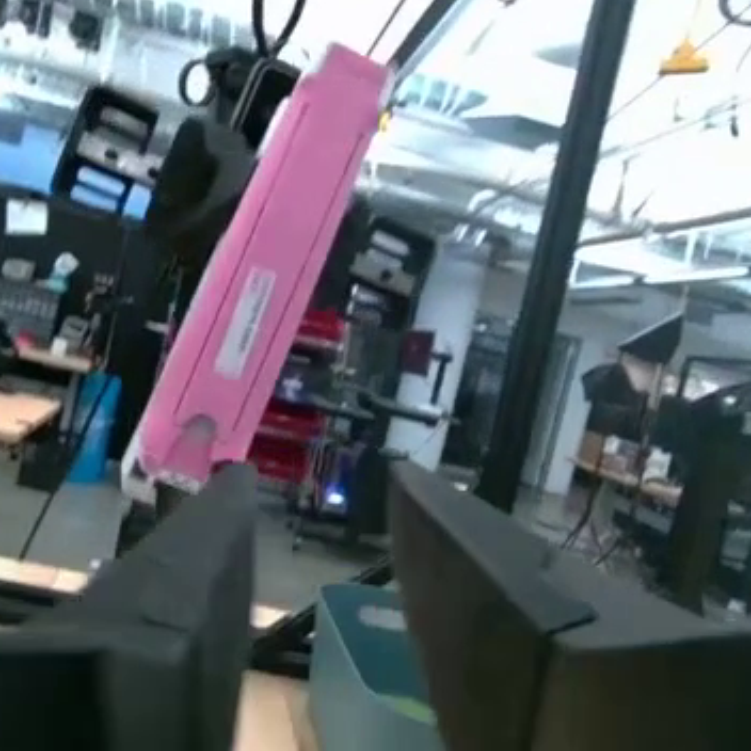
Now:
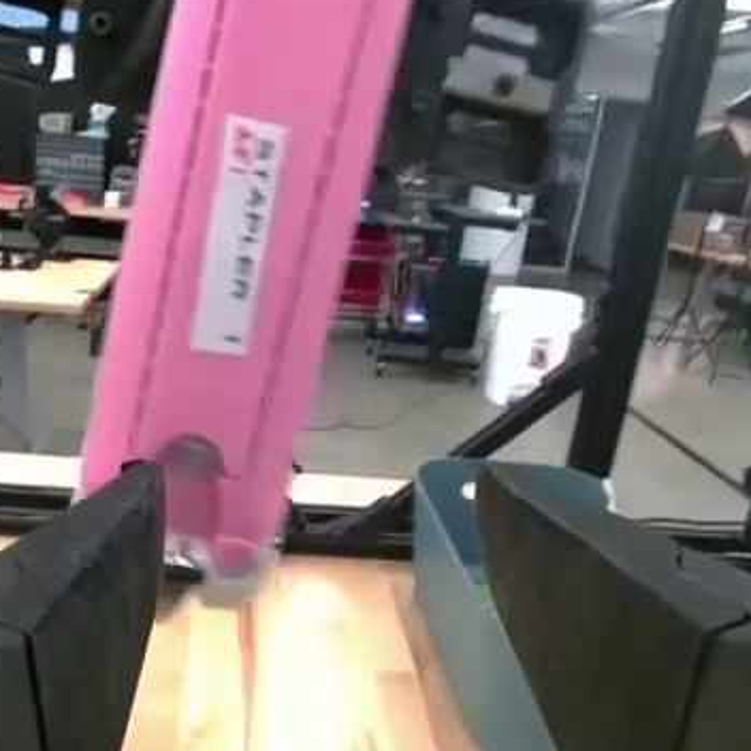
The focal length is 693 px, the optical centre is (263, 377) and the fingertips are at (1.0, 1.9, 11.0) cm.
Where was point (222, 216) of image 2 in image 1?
[241, 309]
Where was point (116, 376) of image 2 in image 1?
[170, 384]
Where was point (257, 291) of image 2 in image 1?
[249, 350]
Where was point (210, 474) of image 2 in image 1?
[210, 439]
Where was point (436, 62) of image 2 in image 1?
[348, 254]
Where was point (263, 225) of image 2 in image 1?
[258, 317]
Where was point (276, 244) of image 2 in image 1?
[262, 328]
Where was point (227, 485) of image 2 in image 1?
[217, 445]
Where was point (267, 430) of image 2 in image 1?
[241, 421]
